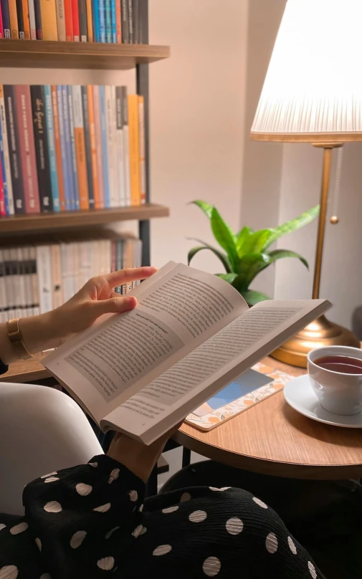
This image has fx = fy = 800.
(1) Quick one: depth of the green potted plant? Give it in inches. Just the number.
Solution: 45
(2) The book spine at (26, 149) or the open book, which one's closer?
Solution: open book
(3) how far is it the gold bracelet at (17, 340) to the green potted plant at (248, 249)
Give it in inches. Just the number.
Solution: 16
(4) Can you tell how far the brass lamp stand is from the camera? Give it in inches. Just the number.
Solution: 41
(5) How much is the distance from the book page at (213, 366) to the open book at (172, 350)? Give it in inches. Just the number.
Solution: 3
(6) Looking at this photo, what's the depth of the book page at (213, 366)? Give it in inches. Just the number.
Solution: 29
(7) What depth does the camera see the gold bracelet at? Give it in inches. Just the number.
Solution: 34
